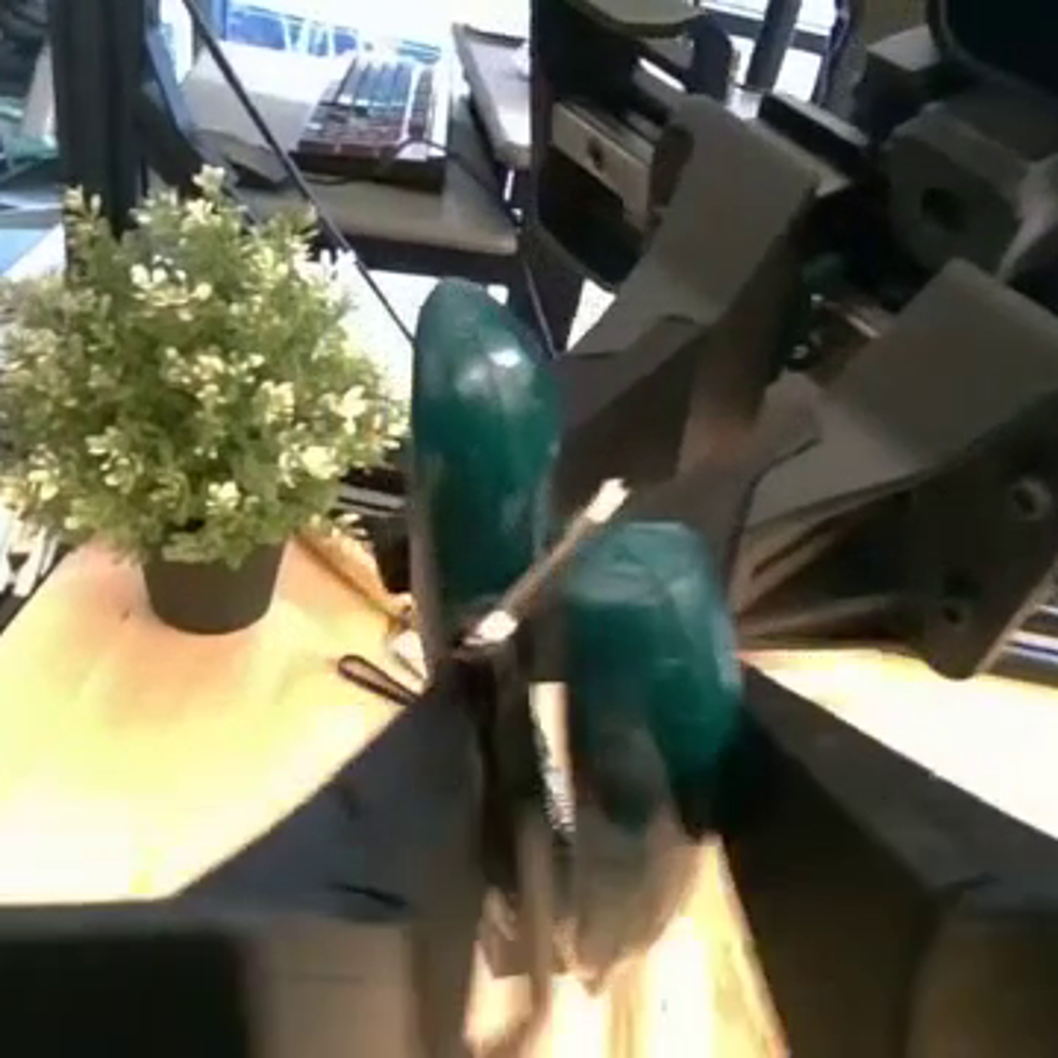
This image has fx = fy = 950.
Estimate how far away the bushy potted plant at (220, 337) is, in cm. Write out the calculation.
Real size ≈ 17.3 cm
Edges: (77, 540), (304, 219)
Size in pixels = √((304 - 77)² + (540 - 219)²) = 393 px
Distance from the camera = focal length · real size / size in pixels = 950 · 17.3 / 393 = 41.8 cm
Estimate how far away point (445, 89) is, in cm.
115.7
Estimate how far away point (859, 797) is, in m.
0.070
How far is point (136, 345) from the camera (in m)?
0.390
